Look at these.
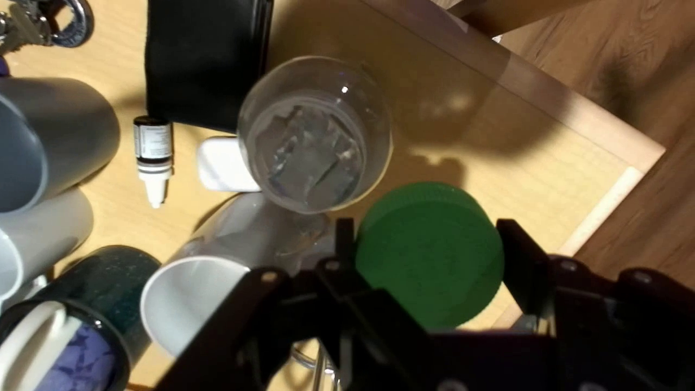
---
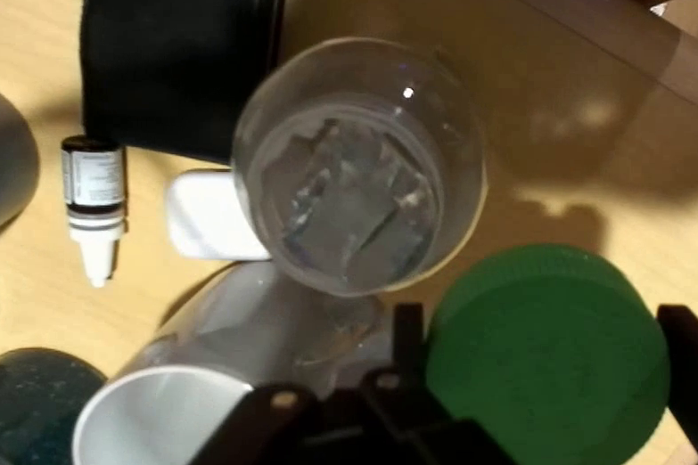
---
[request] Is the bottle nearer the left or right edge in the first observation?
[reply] left
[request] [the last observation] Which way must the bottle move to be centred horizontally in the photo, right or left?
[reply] right
